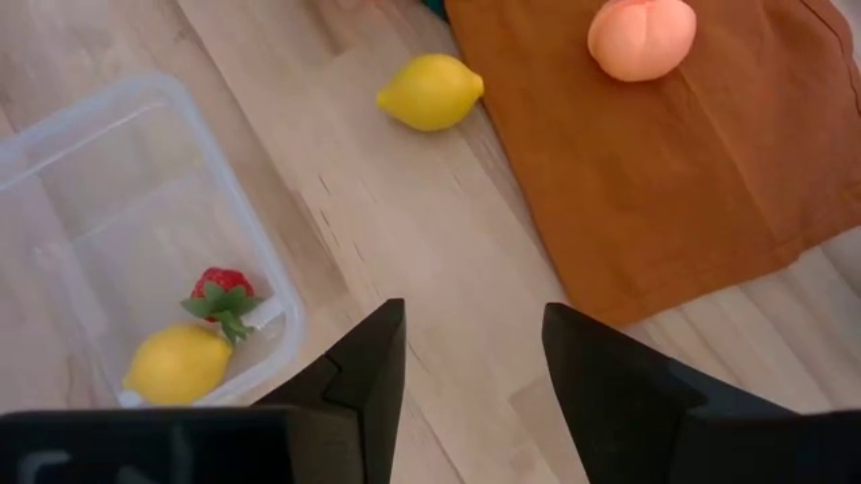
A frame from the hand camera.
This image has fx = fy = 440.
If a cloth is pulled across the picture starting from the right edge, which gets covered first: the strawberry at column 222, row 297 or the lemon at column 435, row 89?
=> the lemon
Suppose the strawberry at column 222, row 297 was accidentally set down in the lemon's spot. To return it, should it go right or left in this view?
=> left
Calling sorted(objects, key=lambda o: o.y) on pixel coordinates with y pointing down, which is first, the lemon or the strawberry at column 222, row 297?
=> the lemon
